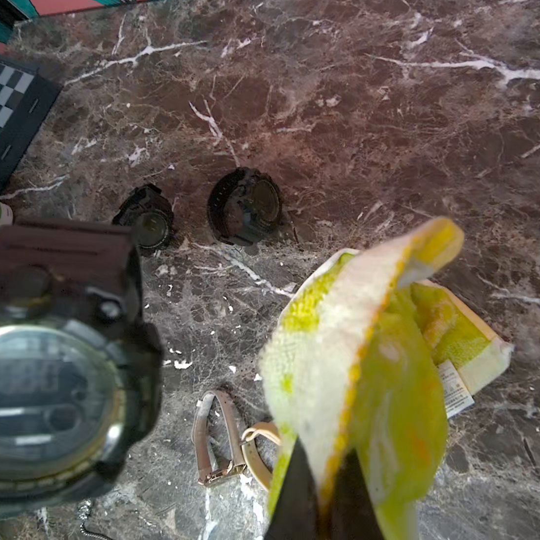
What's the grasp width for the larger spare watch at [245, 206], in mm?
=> 79 mm
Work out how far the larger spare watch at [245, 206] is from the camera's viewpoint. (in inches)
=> 11.9 in
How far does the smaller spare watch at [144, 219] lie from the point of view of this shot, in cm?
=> 34.6 cm
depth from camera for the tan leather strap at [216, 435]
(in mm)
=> 304 mm
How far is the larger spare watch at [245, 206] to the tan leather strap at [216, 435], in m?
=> 0.197 m
